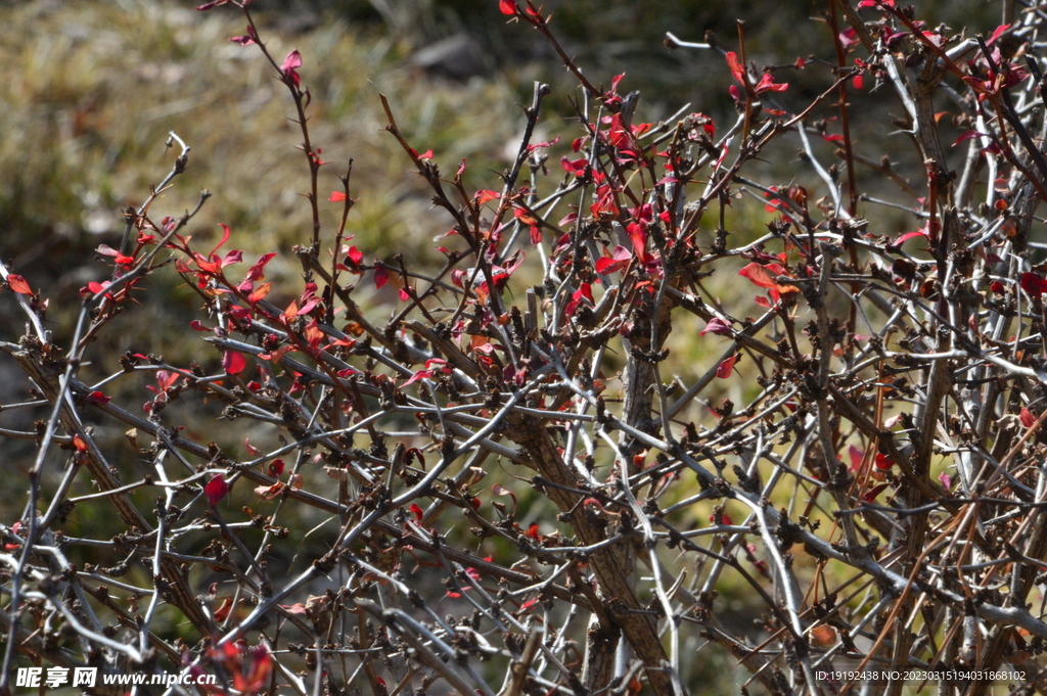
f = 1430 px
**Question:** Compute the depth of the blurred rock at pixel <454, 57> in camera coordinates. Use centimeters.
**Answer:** roughly 314.1 centimeters

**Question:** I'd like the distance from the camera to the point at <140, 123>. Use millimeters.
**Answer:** roughly 2776 millimeters

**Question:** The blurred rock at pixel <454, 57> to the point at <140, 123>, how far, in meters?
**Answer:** roughly 0.725 meters

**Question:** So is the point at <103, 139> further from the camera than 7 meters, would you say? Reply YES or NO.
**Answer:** NO

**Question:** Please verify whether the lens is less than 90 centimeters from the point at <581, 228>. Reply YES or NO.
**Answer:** NO

